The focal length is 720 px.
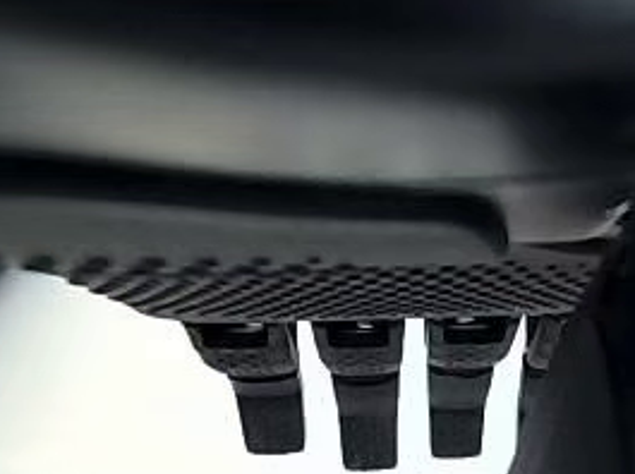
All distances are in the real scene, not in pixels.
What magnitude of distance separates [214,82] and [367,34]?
0.47 inches

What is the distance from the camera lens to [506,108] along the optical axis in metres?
0.06

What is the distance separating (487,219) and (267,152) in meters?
0.02

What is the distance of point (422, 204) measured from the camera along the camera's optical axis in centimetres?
6.4

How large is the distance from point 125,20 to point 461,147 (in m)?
0.03

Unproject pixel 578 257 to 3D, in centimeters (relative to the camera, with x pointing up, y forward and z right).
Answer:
(-0.2, 7.3, 2.7)

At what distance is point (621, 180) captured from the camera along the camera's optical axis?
0.06m

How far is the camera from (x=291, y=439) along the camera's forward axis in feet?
0.49

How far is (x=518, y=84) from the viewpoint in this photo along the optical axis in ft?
0.18

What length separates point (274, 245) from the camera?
70mm

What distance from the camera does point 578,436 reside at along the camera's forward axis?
0.197 ft

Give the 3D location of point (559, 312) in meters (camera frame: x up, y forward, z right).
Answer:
(-0.009, 0.090, 0.031)

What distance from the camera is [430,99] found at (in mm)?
57

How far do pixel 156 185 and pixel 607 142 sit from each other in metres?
0.04

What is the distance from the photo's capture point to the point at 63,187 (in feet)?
0.21

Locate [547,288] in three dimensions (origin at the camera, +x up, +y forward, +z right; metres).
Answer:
(-0.005, 0.080, 0.026)
